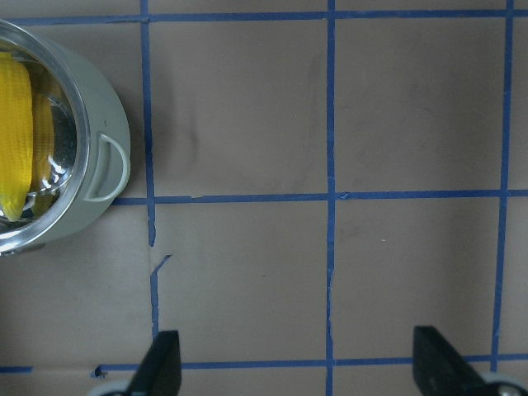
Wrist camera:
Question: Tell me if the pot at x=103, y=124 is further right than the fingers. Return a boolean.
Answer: false

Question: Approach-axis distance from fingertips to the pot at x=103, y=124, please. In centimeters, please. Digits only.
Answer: 25

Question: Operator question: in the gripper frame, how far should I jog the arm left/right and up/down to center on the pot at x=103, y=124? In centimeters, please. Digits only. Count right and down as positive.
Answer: [-18, -11]

